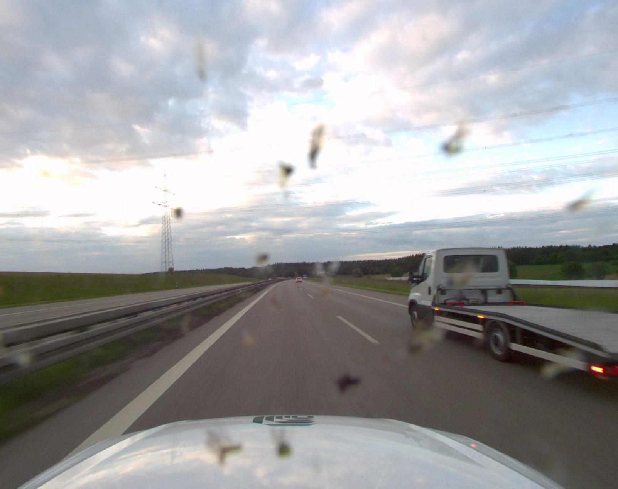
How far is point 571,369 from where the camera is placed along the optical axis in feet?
17.0

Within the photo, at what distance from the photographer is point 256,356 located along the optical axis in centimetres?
689

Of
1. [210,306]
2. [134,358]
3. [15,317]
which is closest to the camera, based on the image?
[134,358]

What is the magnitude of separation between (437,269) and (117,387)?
24.8 ft

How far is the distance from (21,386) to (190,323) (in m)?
7.18

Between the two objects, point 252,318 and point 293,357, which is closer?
point 293,357

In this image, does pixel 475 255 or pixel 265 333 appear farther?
pixel 265 333

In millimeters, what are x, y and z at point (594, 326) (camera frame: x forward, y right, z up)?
(5154, 3712, -1077)

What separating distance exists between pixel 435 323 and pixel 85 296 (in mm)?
37119

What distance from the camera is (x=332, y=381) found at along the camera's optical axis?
5.26 m

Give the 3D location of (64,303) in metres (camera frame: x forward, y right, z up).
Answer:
(26.60, -18.52, -4.41)

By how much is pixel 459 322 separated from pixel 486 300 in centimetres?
72

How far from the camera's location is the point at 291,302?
21.7 m

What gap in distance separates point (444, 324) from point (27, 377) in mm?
8092

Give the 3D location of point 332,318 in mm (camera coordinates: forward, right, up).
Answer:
(13118, 811, -2588)

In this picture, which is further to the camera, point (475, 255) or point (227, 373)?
point (475, 255)

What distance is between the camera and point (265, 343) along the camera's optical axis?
27.4 ft

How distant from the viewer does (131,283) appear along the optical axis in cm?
5392

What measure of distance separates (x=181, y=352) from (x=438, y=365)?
15.9 ft

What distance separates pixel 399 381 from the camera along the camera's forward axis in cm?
536

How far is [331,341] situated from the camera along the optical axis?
28.0 feet

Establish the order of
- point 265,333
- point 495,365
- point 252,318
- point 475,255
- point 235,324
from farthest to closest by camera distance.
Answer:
point 252,318
point 235,324
point 265,333
point 475,255
point 495,365

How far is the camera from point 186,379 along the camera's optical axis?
17.3ft
